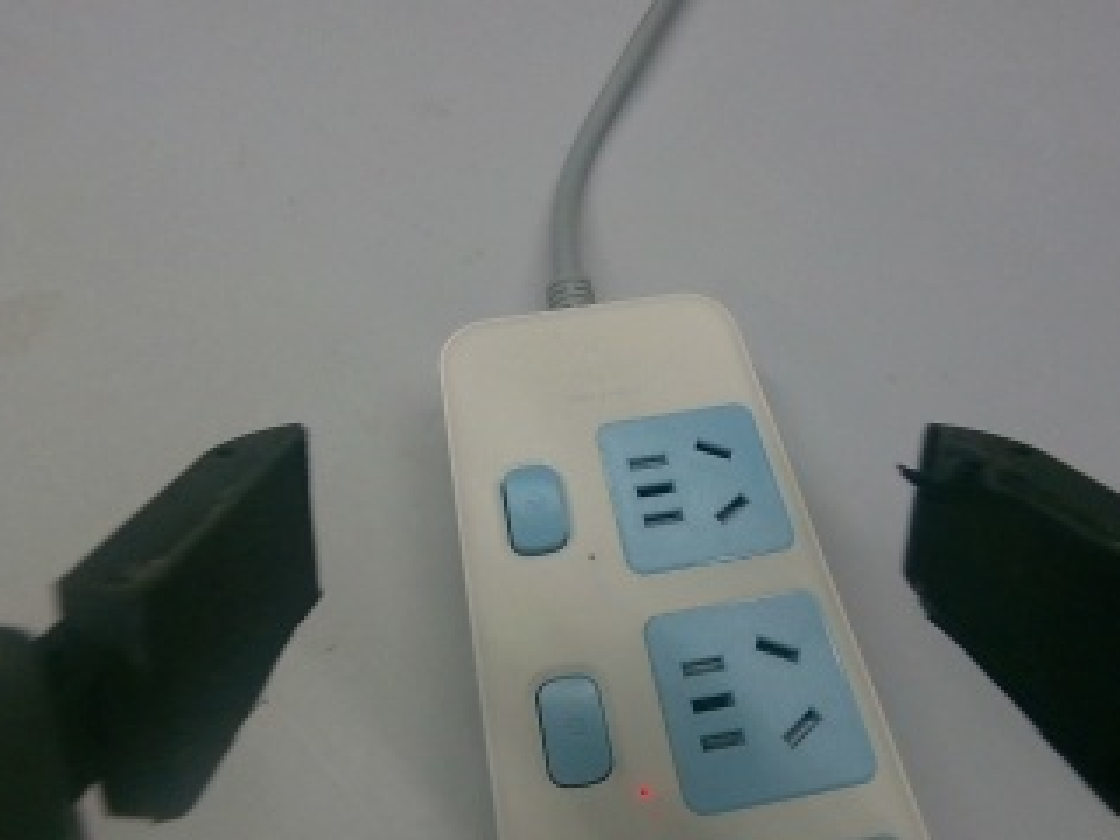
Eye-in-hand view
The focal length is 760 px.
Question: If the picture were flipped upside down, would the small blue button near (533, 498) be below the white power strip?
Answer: Yes.

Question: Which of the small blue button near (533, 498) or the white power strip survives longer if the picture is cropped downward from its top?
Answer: The white power strip.

